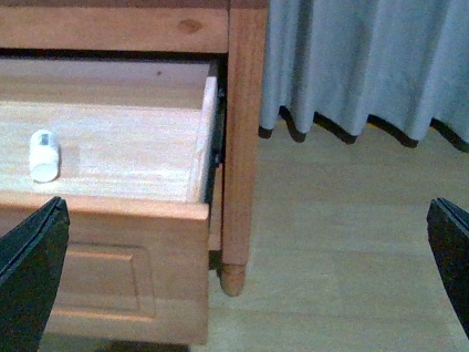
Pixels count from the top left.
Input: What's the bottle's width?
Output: Just about 0.028 m.
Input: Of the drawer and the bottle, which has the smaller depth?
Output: It looks like the drawer is nearer.
